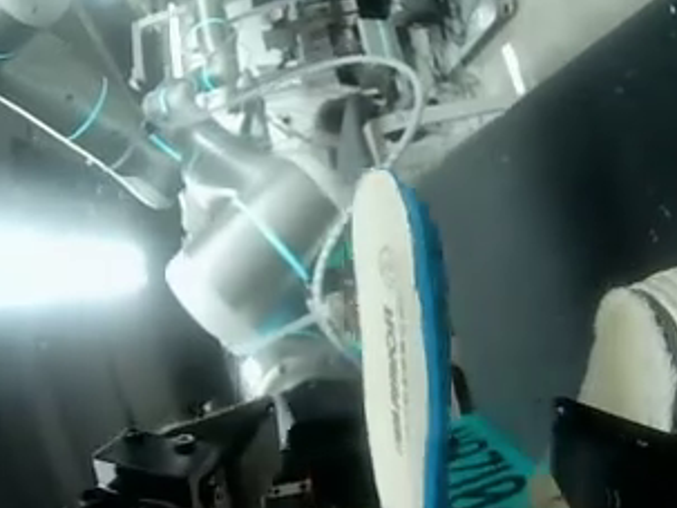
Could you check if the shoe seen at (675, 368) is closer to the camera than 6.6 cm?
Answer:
no
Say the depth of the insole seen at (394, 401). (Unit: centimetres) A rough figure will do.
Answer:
15
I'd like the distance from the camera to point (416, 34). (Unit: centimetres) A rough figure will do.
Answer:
257
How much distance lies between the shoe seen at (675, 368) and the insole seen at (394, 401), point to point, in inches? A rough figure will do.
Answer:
5
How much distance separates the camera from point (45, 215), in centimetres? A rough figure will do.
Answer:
272
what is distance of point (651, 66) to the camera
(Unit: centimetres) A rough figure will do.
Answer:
17
